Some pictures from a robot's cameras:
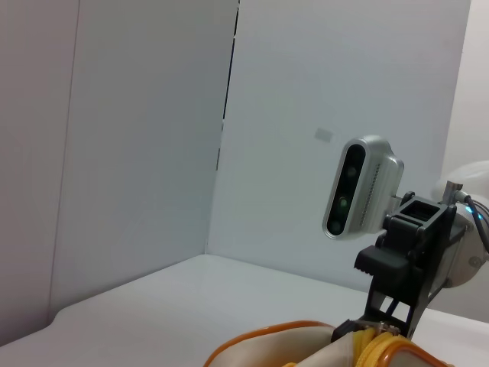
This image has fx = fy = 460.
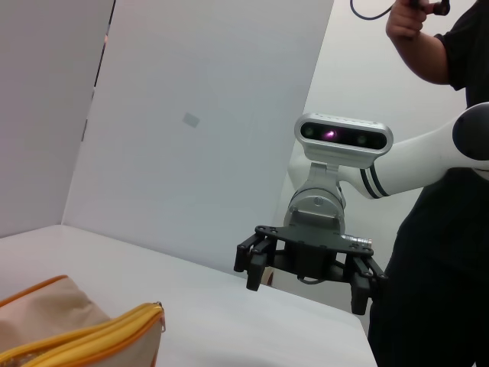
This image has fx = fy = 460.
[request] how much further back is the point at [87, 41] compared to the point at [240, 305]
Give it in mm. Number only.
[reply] 134
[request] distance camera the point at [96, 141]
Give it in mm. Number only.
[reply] 943
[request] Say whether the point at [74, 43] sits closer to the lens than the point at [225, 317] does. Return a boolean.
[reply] False
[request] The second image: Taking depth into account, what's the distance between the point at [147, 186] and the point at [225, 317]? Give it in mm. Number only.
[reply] 352
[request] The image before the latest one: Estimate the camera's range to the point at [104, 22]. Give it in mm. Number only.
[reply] 607
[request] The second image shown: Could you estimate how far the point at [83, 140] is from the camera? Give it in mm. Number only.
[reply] 947
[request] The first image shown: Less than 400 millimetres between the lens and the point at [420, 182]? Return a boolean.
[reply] False
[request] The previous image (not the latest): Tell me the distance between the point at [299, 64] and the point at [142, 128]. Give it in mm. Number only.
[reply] 345
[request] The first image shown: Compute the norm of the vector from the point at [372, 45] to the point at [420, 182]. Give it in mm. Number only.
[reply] 256
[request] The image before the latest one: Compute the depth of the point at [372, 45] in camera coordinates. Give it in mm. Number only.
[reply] 832
